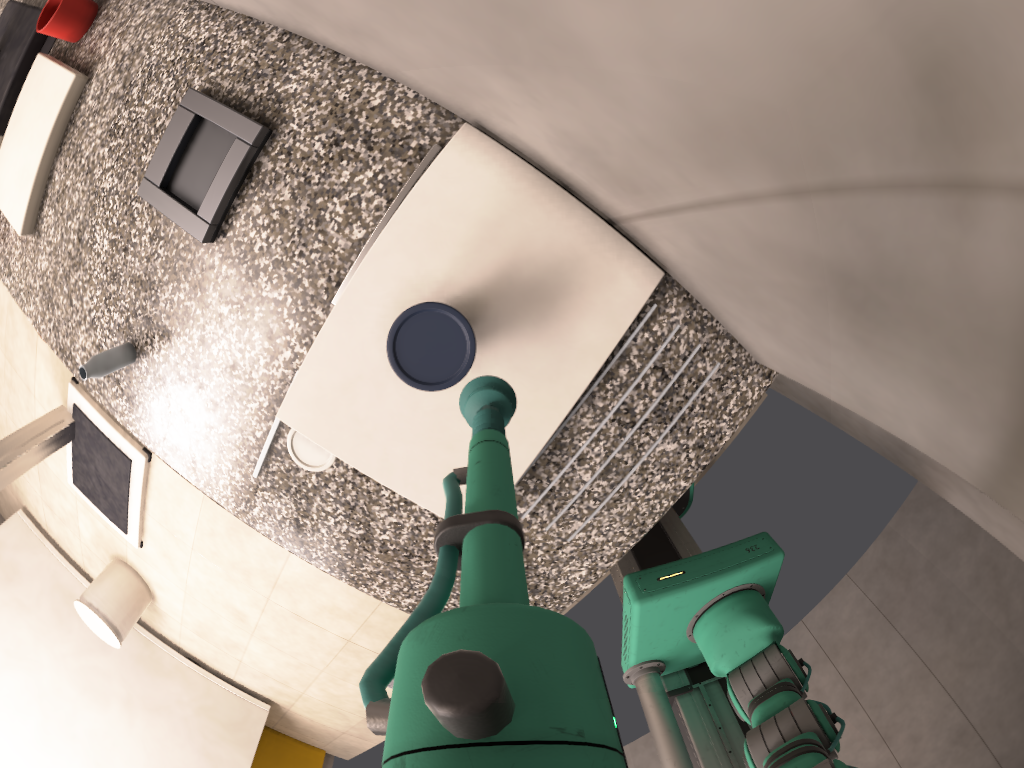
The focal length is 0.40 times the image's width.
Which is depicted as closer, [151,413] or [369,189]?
[369,189]

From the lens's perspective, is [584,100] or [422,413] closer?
[584,100]

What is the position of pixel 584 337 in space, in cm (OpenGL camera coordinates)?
(7.4, 4.7, -40.7)

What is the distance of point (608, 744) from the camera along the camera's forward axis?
0.151 ft

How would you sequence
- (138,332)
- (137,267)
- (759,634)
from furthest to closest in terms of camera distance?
(759,634), (138,332), (137,267)

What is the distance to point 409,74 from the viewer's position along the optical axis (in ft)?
0.978

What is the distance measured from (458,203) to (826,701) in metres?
3.360

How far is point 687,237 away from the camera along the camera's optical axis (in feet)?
0.930

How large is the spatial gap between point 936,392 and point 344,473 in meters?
0.575

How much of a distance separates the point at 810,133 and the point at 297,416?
0.452 metres

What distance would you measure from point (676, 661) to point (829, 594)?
8.652 feet

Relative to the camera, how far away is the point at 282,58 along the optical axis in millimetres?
310

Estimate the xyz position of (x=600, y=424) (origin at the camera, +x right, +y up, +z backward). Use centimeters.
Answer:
(10.2, -4.7, -45.9)

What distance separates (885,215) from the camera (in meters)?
0.095

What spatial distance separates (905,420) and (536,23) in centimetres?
35.3

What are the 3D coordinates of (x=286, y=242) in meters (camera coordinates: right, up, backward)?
(-0.250, 0.157, -0.384)

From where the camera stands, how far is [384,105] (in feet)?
1.135

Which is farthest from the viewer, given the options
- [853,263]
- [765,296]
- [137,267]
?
[137,267]

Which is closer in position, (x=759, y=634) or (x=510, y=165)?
(x=510, y=165)

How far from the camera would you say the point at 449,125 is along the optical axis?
36.0 centimetres

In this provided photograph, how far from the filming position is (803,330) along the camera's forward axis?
0.841 ft

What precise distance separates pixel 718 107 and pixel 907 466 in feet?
3.576

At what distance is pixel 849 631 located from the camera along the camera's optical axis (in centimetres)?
173.4
